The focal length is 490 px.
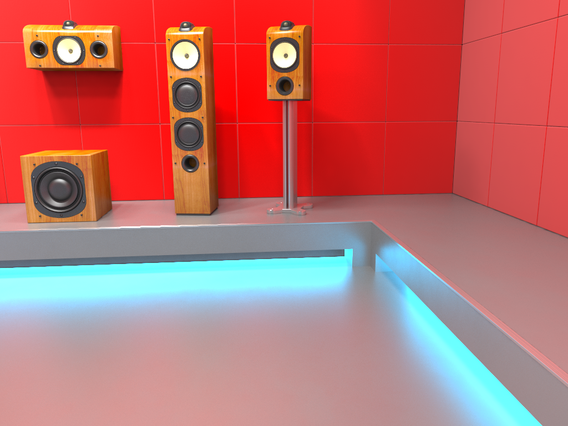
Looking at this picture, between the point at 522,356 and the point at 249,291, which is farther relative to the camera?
the point at 249,291

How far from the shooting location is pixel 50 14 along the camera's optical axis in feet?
9.82

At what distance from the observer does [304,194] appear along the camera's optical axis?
3.37 metres

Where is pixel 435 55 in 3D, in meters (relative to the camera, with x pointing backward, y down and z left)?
(-3.26, -1.04, -1.00)

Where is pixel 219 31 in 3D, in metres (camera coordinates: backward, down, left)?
(-3.11, -1.14, 0.41)

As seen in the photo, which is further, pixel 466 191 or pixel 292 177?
pixel 466 191

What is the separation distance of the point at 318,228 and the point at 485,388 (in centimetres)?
127

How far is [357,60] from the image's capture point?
322 cm

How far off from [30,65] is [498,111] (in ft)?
8.87

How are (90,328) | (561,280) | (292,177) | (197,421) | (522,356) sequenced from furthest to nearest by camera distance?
(292,177) > (90,328) > (561,280) > (197,421) > (522,356)

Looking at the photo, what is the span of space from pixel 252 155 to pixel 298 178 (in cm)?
35

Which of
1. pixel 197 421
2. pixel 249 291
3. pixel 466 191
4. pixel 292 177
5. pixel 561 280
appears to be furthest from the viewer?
pixel 466 191

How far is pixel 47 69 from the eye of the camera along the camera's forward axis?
115 inches

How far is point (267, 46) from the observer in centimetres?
266

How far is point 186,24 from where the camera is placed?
8.53ft

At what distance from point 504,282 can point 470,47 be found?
199 centimetres

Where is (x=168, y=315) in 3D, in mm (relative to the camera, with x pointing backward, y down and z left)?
(-2051, 429, 482)

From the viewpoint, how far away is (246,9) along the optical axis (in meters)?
3.09

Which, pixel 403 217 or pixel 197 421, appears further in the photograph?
pixel 403 217

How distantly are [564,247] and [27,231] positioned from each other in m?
2.52

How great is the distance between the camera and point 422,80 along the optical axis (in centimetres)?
329

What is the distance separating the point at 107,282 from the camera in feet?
8.07

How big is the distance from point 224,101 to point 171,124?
0.60 m
